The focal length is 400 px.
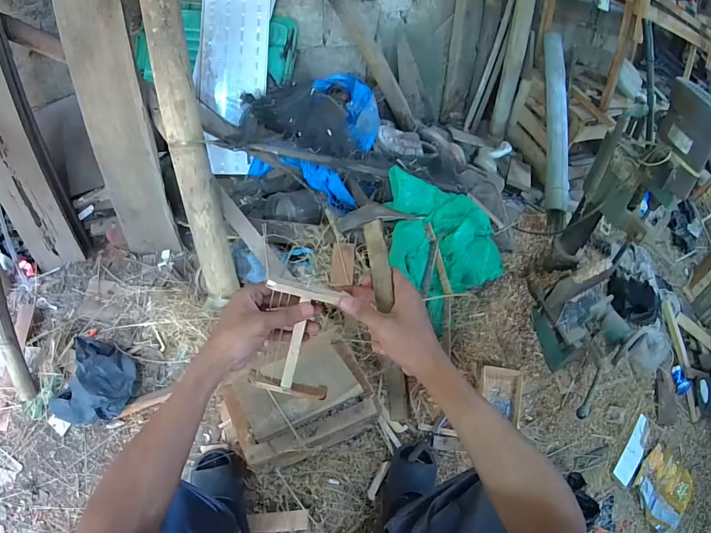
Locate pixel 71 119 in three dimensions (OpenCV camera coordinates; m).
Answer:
(-0.919, -0.490, 0.983)

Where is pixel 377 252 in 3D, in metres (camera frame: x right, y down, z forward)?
(0.025, -0.015, 0.442)

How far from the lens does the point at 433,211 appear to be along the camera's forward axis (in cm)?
102.0

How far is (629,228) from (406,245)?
55.8cm

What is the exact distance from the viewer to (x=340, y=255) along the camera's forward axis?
3.271 feet

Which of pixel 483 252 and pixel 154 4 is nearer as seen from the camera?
pixel 154 4

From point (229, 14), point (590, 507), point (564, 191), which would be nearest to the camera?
point (590, 507)

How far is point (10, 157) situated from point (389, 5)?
4.467ft

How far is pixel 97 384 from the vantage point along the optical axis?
2.425 ft

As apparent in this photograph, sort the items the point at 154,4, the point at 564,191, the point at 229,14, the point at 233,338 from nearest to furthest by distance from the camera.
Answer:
the point at 233,338 < the point at 154,4 < the point at 229,14 < the point at 564,191

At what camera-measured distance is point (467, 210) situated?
1.011m

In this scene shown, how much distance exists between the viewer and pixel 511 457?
12.21 inches

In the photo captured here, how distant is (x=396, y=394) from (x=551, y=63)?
4.529 feet

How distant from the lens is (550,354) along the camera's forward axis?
0.922 metres

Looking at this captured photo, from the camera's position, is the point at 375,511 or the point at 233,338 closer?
the point at 233,338

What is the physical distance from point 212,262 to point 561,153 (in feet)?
3.701

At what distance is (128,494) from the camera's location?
253 mm

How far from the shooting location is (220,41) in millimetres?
1006

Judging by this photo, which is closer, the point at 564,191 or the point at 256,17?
the point at 256,17

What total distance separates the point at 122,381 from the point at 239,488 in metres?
0.368

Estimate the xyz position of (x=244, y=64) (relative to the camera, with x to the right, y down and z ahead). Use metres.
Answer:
(-0.317, -0.620, 1.056)

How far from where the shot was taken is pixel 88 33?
24.34 inches

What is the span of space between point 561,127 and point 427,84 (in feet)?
1.894
